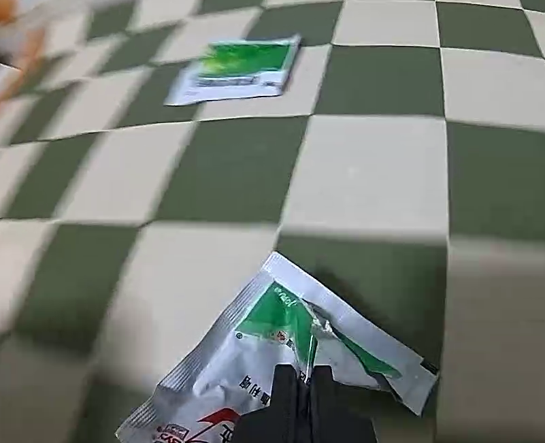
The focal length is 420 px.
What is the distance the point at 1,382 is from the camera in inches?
7.62

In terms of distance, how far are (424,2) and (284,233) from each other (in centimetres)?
27.2

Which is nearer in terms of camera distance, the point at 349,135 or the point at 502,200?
the point at 502,200

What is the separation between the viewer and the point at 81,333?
20.1 cm

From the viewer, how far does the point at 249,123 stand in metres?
0.267

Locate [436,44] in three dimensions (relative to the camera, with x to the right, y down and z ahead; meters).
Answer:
(0.121, -0.138, 0.283)

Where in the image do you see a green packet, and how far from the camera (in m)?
(236, 70), 0.313 m

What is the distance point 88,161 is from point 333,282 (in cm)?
20.9

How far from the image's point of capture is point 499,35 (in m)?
0.279

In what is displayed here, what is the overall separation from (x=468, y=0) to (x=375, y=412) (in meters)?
0.359

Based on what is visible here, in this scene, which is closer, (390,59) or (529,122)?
(529,122)

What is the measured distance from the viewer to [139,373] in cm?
17.8

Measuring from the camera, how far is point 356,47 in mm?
297

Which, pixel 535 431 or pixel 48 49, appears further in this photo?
pixel 48 49

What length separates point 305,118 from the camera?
256 millimetres

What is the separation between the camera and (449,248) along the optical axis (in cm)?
17.9

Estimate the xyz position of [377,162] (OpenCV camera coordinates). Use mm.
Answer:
(56, -32, 220)

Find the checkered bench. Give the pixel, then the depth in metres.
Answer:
(373, 163), 0.220 metres

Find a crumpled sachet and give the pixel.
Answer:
(216, 378)

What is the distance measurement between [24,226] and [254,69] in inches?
8.09
